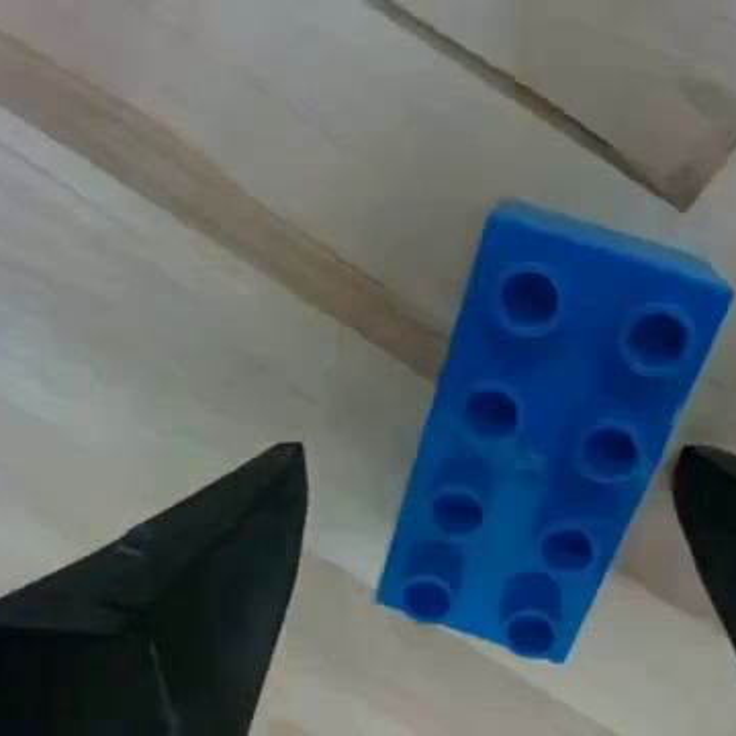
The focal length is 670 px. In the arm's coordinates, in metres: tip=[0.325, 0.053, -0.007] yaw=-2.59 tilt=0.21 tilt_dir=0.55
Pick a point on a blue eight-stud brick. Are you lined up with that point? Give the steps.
Blue eight-stud brick: pixel (557, 461)
Where the gripper would land: (511, 475)
Error right in the image ≈ 0.008 m
Error up in the image ≈ 0.013 m
Image right, in the arm's axes = (cos(yaw), sin(yaw)) = (cos(-2.59), sin(-2.59)) = (-0.852, -0.524)
Image up, in the arm's axes = (-sin(yaw), cos(yaw)) = (0.524, -0.852)
Move = error right × image right + error up × image up = 0.008 × (-0.852, -0.524) + 0.013 × (0.524, -0.852) = (0.000, -0.015) m
Goal = tip + move = (0.325, 0.053) + (0.000, -0.015) = (0.325, 0.038) m
Distance to move = √(0.000² + (-0.015)²) = 0.015 m
Lined up (within 0.02 m)? 0.015 < 0.02, so yes
